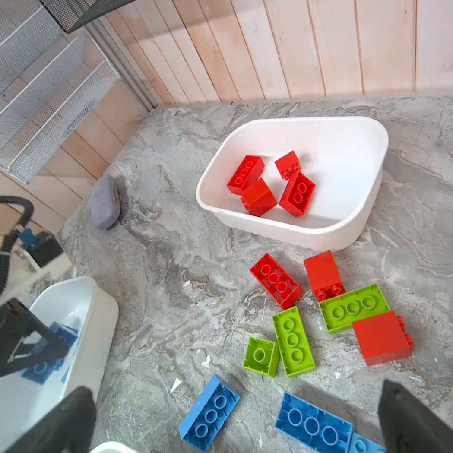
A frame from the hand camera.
After rotating the image 180 degrees, would the blue brick at x=204, y=420 be shown higher than the lime green lego at x=362, y=303? -> Yes.
To grab the lime green lego at x=362, y=303 from the side while staying clear of the blue brick at x=204, y=420, approach from its left or right side, camera's view? -> Right.
Keeping the blue brick at x=204, y=420 visible while masking the lime green lego at x=362, y=303, from which side of the image should a card slide in: left or right? -> Right.
